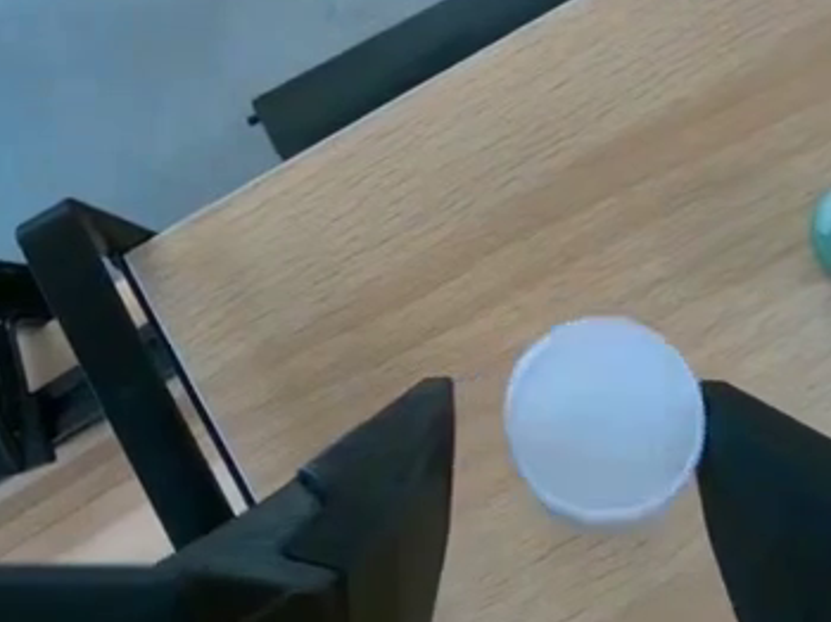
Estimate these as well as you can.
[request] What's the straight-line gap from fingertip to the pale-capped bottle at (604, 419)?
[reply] 1.0 cm.
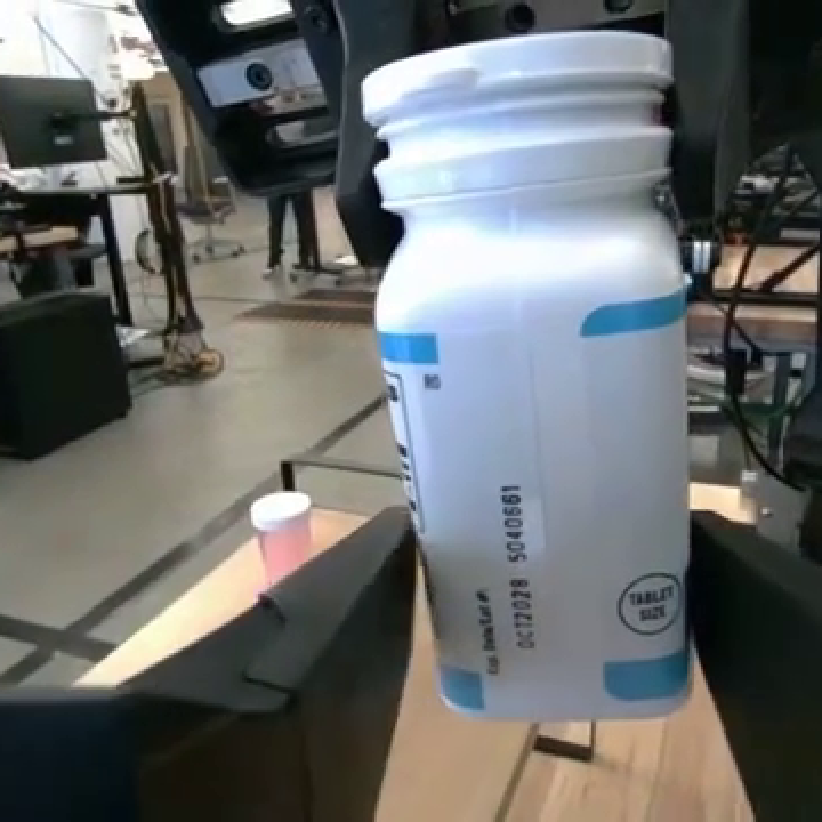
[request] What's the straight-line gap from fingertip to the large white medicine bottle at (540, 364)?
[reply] 3.5 cm.
